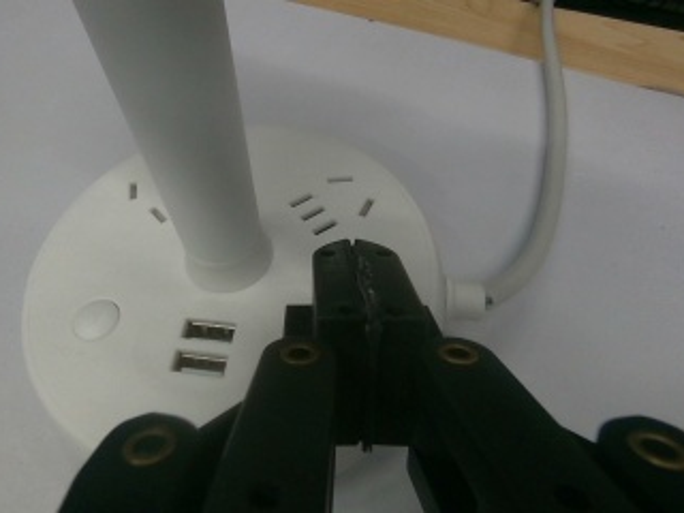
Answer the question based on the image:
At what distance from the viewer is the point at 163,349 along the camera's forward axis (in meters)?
0.11

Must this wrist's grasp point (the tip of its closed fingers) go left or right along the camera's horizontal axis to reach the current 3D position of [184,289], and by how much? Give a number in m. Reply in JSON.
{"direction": "left", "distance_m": 0.041}

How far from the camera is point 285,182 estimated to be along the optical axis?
0.14 metres

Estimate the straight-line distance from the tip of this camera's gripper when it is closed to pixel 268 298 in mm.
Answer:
20

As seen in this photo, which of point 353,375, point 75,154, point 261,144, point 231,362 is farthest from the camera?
point 75,154

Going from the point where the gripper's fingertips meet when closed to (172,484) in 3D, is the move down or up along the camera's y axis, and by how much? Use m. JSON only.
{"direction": "down", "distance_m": 0.017}

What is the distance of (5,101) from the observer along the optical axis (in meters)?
0.21

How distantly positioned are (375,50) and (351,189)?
0.13 meters

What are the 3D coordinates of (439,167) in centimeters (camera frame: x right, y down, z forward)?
(3.9, -3.6, 19.0)

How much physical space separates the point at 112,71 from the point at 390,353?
64mm

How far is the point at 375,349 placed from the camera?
7.3 centimetres

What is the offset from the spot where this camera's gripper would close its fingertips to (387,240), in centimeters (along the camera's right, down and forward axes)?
(1.3, -1.1, 1.9)

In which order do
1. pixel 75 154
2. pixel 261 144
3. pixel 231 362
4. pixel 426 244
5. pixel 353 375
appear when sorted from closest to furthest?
pixel 353 375
pixel 231 362
pixel 426 244
pixel 261 144
pixel 75 154

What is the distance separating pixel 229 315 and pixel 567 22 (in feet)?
0.94

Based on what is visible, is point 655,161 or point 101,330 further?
point 655,161

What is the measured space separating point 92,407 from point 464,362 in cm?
8.5

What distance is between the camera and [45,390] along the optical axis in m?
0.10

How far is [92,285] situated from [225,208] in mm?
50

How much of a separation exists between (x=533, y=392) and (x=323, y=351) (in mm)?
93

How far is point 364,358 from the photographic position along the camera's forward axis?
2.90 inches

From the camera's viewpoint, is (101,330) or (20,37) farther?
(20,37)

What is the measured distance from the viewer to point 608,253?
0.548 feet

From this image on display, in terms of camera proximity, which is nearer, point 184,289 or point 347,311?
point 347,311

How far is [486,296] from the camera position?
0.13 meters

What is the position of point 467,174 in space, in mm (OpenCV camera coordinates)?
(49, -33, 188)

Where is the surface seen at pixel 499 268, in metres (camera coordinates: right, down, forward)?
(0.053, 0.004, 0.163)

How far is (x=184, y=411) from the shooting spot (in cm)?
10.3
